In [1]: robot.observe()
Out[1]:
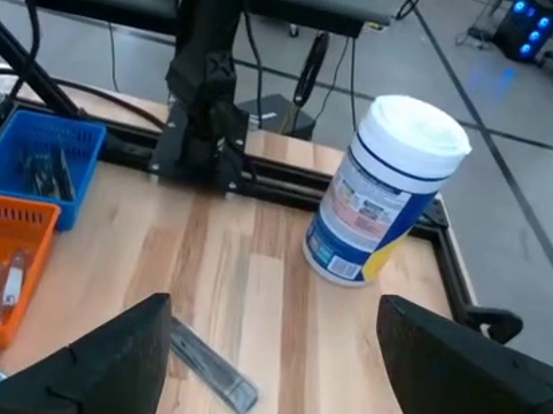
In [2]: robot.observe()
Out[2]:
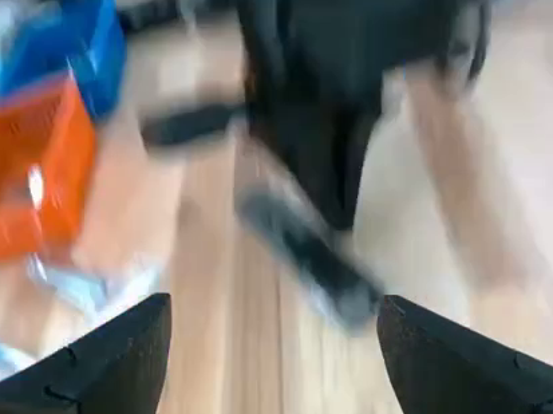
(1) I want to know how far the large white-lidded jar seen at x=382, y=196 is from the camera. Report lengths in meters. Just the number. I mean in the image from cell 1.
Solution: 0.441
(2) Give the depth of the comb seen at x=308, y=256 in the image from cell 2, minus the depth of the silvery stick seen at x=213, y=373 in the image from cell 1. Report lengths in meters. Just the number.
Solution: -0.157
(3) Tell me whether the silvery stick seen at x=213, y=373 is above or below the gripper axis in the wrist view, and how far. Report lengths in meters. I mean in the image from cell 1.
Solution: 0.219 down
